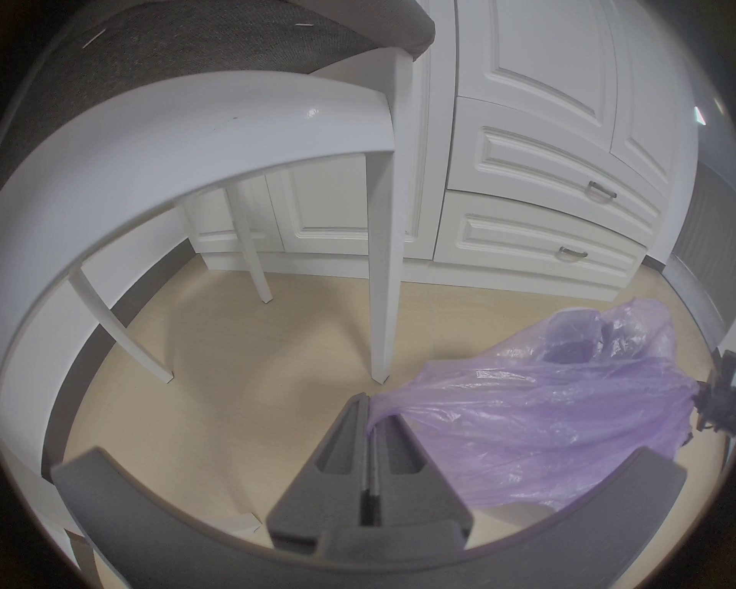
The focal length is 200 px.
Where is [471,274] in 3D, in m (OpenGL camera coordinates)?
(0.282, 0.058, -0.503)

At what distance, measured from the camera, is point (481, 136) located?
275 millimetres

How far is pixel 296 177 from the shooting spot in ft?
1.265

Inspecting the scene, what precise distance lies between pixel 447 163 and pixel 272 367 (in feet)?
1.762

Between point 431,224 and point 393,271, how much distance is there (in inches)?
11.88

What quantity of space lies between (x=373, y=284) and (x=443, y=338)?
0.961 ft

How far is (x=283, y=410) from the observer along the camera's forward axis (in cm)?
30.8

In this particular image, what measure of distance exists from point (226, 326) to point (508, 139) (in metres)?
0.763

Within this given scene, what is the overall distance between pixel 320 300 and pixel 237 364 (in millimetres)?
254

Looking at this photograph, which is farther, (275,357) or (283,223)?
(283,223)

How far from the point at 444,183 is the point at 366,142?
0.338 m

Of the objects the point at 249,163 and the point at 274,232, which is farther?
the point at 274,232

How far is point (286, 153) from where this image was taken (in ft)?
0.202

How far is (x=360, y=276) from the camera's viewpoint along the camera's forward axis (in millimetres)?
565

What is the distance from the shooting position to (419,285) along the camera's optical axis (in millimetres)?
548

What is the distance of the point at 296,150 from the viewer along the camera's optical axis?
64 mm

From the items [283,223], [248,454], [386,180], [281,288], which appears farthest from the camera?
[281,288]

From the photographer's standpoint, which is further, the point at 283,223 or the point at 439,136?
the point at 283,223

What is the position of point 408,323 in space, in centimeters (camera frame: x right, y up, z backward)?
(9.3, -6.4, -45.3)

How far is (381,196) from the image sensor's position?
13.8 cm

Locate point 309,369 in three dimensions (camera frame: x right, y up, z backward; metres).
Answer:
(-0.115, -0.147, -0.370)

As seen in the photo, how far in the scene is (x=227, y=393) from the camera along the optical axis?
0.322 meters

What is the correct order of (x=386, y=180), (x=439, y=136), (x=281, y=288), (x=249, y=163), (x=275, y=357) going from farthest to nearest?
(x=281, y=288), (x=275, y=357), (x=439, y=136), (x=386, y=180), (x=249, y=163)
